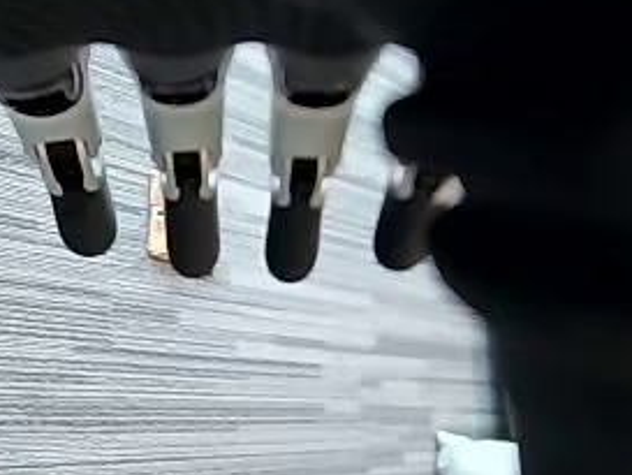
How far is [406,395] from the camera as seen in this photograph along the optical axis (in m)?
1.163

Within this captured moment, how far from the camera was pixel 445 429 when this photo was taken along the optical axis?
1.224 m

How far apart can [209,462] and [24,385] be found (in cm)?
24.9

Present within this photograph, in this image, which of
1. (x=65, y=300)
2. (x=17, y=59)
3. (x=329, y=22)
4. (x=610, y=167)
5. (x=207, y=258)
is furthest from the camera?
(x=65, y=300)

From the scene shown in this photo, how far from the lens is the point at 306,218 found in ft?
0.567

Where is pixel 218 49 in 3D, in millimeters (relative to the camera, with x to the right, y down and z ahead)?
(-13, -23, 99)

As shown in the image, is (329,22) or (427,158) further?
(329,22)

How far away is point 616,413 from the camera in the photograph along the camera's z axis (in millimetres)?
52

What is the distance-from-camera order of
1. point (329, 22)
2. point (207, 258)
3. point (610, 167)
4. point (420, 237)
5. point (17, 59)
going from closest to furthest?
1. point (610, 167)
2. point (329, 22)
3. point (17, 59)
4. point (420, 237)
5. point (207, 258)

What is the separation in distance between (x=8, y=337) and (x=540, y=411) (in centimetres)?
73.1

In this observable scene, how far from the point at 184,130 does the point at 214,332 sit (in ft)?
2.507

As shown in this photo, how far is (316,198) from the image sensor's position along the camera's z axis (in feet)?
0.553

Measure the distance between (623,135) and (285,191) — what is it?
0.394 ft

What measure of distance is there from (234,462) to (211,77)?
81.3cm

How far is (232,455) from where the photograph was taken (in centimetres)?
87.6

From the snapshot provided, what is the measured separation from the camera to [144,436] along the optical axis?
0.791 meters

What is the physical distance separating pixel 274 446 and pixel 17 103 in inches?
33.40

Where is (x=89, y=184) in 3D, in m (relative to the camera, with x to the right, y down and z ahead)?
(-0.052, -0.012, 0.169)

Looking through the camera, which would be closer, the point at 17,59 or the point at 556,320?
the point at 556,320

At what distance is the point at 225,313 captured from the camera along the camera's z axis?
91.7 centimetres

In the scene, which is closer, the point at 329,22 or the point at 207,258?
the point at 329,22

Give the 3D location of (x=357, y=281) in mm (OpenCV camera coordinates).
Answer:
(64, 69, 1126)

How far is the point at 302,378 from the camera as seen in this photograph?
0.992m
